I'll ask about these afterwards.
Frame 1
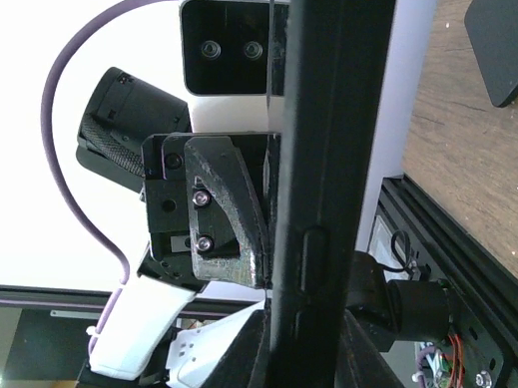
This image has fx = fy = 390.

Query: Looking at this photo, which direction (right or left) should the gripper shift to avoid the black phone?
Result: left
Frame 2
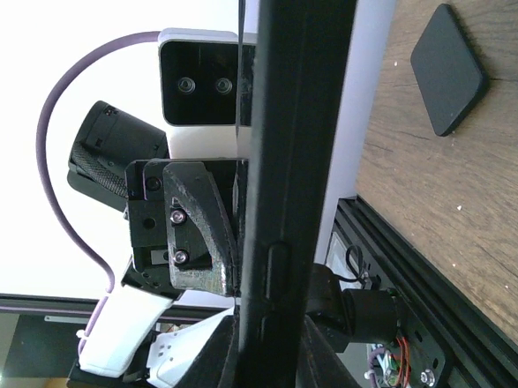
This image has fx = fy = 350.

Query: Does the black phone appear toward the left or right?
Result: right
